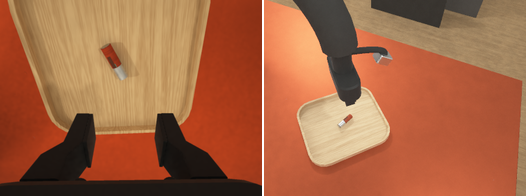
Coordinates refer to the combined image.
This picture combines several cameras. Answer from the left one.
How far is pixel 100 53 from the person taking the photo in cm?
24.8

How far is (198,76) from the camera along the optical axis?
0.272 metres

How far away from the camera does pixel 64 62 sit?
0.254 meters

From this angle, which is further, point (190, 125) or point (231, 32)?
point (190, 125)

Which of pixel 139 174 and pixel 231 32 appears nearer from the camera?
pixel 231 32

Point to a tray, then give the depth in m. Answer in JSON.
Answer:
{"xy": [139, 43], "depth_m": 0.241}

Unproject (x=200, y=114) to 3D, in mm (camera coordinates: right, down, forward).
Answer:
(117, 27, 312)

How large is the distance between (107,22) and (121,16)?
0.060 ft

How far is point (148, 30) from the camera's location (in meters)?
0.232

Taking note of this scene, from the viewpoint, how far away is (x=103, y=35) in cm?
23.5

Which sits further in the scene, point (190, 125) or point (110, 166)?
point (110, 166)

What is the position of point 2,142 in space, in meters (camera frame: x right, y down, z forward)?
(-0.235, 0.081, 0.342)

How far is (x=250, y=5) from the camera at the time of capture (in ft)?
0.723

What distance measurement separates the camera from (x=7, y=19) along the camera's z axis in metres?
0.225

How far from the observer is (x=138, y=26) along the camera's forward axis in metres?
0.229

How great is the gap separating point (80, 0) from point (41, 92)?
0.138 metres

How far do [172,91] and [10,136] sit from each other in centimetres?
29.5

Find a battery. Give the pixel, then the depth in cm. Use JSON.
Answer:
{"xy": [114, 62], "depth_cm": 24.0}

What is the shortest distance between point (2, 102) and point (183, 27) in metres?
0.291
